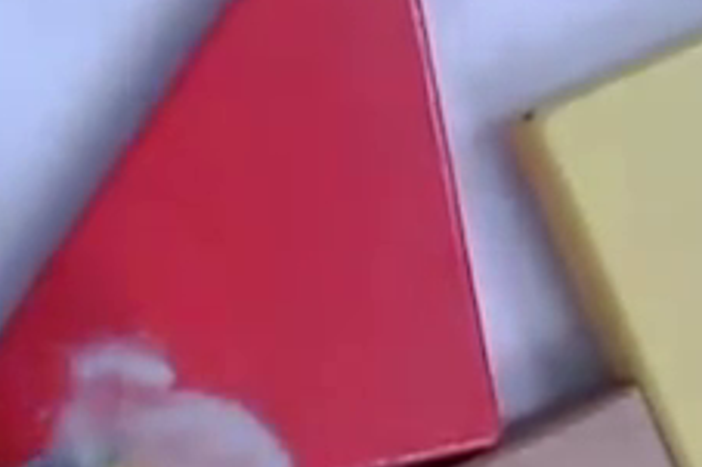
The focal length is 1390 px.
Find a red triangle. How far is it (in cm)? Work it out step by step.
Pixel: (270, 236)
Endpoints: (103, 182), (481, 445)
Size in pixels = sqrt((481 - 103)**2 + (445 - 182)**2) = 460 px
Physical size ~ 4.6 cm
Distance = focal length * physical size / size in pixels = 1390 * 4.6 / 460 = 13.9 cm
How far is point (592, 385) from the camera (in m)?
0.151
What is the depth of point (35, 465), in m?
0.120
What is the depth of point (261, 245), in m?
0.140
